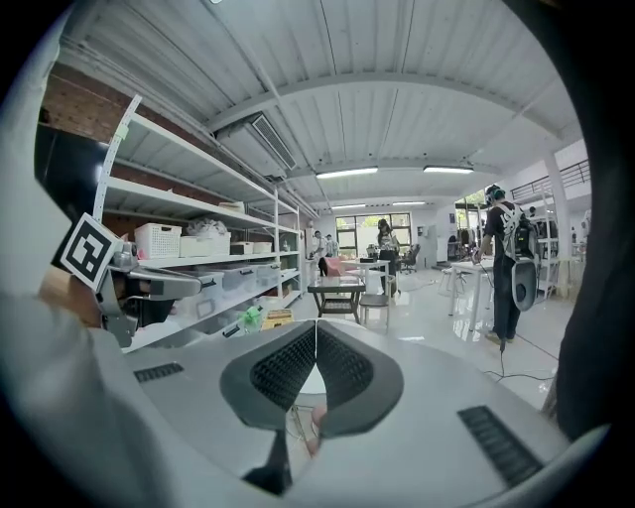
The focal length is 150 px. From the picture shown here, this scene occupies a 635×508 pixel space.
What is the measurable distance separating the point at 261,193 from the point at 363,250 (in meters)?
4.09

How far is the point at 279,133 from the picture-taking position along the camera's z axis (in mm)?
2032

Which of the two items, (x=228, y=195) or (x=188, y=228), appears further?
(x=228, y=195)

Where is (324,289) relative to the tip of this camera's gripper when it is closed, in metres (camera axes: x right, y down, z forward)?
(0.073, 0.333, 1.448)

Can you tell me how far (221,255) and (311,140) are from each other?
7.758 ft

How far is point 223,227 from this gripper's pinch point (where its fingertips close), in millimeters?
1477

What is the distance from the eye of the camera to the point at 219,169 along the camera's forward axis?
118.8 centimetres

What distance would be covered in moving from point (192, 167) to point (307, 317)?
235.7 centimetres

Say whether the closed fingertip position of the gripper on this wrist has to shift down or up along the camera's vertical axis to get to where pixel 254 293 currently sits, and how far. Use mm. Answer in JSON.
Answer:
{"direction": "down", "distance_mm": 401}

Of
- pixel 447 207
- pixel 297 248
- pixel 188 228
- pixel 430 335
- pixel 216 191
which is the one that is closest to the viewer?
pixel 188 228

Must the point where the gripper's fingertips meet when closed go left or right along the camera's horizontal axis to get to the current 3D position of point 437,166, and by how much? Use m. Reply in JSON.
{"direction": "right", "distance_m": 2.297}

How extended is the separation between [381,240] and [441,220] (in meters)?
3.78

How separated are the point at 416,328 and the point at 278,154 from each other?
3.26 metres

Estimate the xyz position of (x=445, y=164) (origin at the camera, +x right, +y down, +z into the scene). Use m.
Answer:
(2.771, -1.926, 2.412)

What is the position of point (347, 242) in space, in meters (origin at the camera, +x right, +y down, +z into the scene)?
(1.026, -0.351, 5.229)

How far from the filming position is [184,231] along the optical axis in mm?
1168

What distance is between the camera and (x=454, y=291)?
1693 millimetres

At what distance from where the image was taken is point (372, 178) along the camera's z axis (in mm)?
3635

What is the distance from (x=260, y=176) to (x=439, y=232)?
590.8 cm

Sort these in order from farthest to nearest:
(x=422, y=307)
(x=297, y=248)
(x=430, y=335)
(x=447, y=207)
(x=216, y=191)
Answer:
(x=447, y=207) > (x=297, y=248) > (x=422, y=307) > (x=216, y=191) > (x=430, y=335)

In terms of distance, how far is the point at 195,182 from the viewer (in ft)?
4.37

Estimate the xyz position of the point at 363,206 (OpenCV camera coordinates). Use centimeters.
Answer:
(158.3, -161.0, 505.6)

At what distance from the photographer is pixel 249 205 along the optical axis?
2492 millimetres

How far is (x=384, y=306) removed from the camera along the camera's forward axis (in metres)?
1.52

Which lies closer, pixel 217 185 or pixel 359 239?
pixel 217 185

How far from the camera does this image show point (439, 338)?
1.29m

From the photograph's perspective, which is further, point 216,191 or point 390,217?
point 390,217
